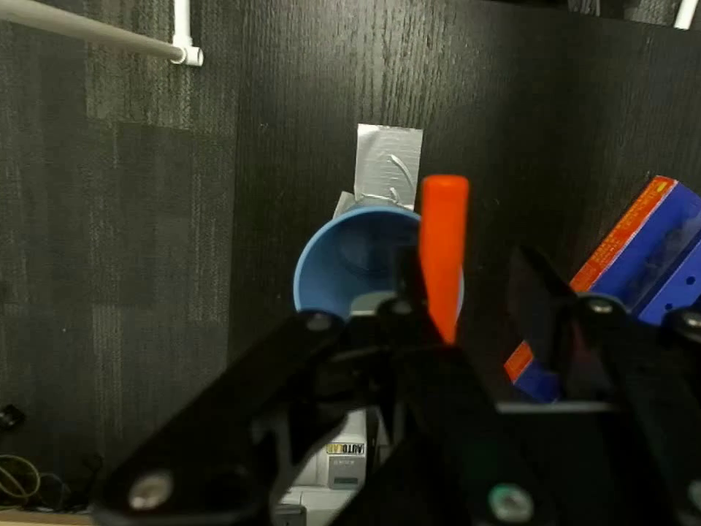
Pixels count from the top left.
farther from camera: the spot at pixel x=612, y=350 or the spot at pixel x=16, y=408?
the spot at pixel x=16, y=408
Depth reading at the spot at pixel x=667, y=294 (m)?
~0.338 m
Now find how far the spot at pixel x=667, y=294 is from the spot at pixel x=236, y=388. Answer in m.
~0.329 m
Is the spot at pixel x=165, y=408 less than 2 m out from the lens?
yes
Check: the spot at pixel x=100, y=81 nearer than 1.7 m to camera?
yes
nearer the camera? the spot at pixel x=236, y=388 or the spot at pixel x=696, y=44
the spot at pixel x=236, y=388
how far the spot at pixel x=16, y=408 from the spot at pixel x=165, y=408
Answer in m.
~0.419 m
